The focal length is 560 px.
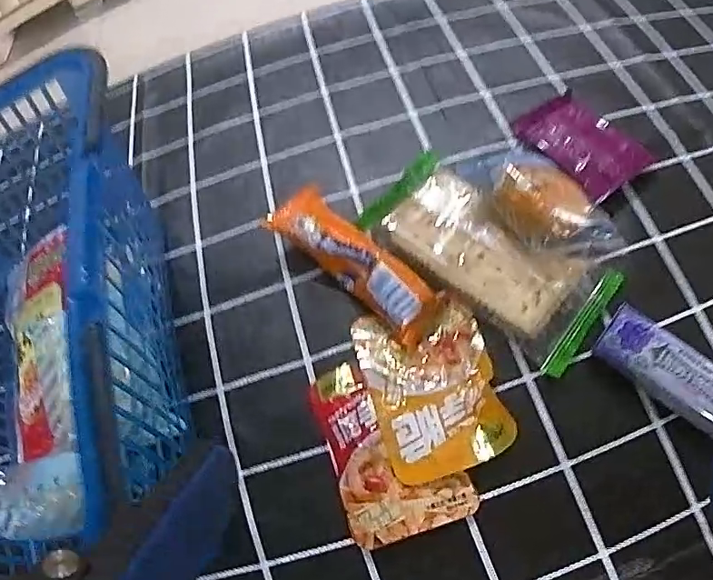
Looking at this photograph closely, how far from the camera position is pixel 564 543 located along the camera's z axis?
215 millimetres

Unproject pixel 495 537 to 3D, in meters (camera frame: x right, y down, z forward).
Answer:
(0.057, 0.110, 0.223)

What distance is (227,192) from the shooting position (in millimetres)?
340

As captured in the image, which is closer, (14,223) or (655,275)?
(655,275)

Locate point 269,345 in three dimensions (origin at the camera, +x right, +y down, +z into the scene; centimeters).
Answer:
(-4.6, 2.8, 28.7)

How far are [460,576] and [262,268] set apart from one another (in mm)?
189

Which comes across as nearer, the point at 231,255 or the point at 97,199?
the point at 97,199

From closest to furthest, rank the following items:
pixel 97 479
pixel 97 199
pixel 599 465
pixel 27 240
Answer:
1. pixel 97 479
2. pixel 97 199
3. pixel 599 465
4. pixel 27 240

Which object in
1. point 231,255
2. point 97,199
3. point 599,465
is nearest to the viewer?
point 97,199

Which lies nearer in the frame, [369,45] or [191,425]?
[191,425]

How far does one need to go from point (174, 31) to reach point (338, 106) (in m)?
1.05

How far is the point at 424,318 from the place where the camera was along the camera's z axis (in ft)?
0.86

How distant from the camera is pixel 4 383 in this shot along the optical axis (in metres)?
0.30

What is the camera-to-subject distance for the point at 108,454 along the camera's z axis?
0.484ft

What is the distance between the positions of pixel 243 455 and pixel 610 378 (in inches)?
7.18

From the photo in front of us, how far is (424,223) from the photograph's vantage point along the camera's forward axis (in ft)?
0.94

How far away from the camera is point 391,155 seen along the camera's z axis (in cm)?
32.8

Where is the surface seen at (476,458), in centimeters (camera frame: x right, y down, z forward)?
(5.1, 7.4, 23.2)

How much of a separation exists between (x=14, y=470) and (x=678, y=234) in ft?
1.21

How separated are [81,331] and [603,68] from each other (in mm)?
348

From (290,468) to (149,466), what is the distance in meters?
0.07

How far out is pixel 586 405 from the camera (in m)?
0.24

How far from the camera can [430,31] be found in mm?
377
